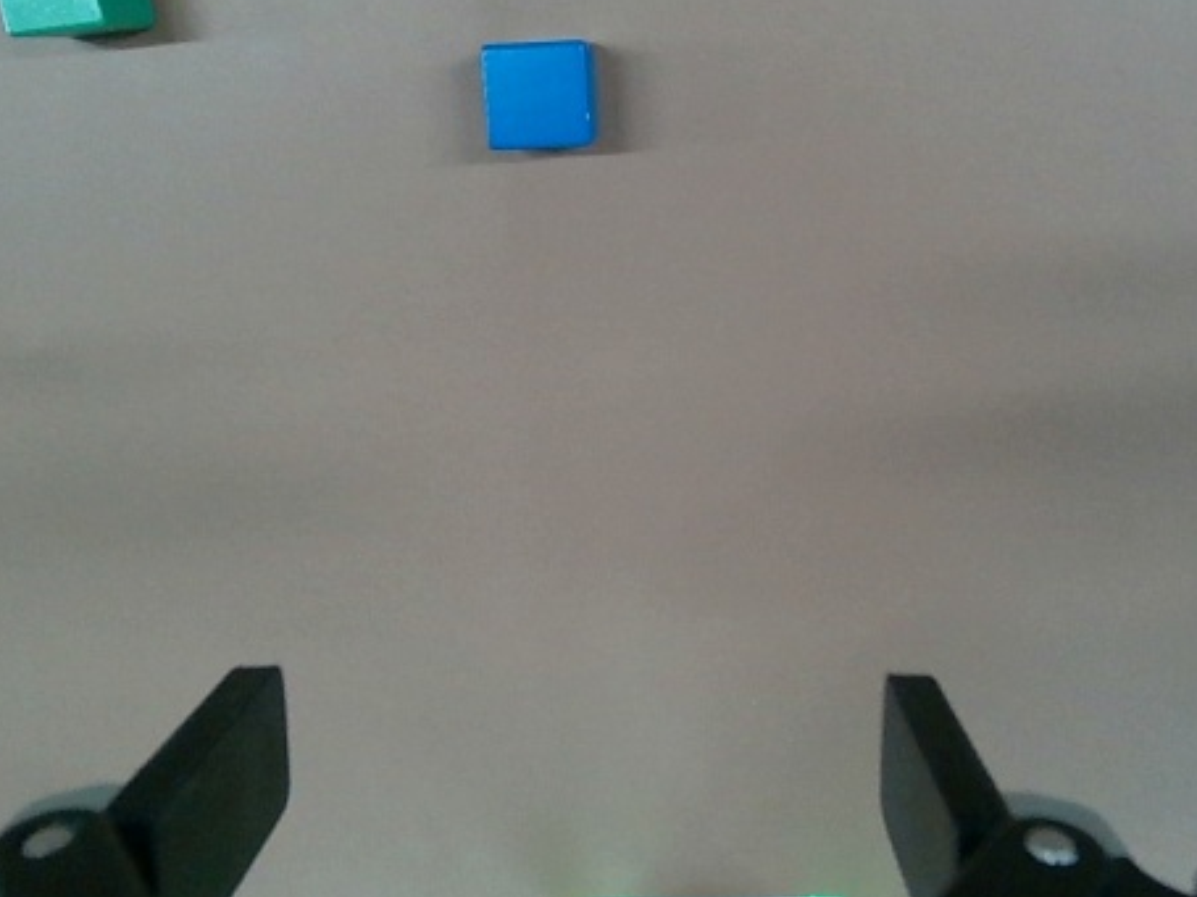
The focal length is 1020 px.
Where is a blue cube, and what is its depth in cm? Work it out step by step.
Location: (540, 82)
Endpoints: (486, 98), (593, 93)
Apparent size = sqrt((593 - 486)^2 + (98 - 93)^2) = 107 px
Physical size: about 5.2 cm
Distance from the camera = focal length * physical size / apparent size = 1020 * 5.2 / 107 = 49.6 cm
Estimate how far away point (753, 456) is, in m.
0.584
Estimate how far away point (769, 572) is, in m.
0.603
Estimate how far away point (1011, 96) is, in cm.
52.9
